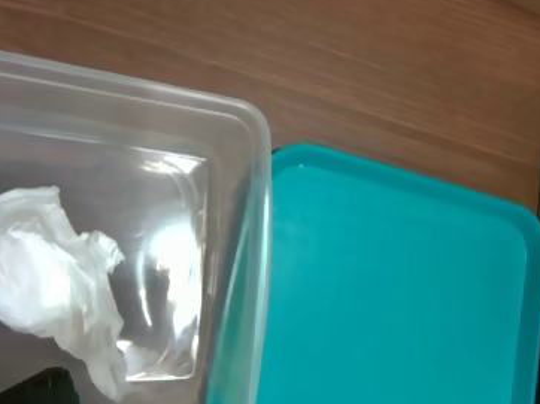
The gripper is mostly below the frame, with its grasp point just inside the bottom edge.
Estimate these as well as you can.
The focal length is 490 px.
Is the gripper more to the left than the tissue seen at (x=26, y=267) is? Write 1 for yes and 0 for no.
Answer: 0
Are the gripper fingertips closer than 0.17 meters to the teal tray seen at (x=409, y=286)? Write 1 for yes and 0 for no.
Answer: 0
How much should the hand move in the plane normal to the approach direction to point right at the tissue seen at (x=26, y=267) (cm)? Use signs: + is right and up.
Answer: [-15.4, -6.4]
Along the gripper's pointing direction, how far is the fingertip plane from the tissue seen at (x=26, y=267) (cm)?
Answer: 15.3
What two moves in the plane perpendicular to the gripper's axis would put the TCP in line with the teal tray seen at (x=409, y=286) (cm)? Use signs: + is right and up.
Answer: [8.5, -16.0]
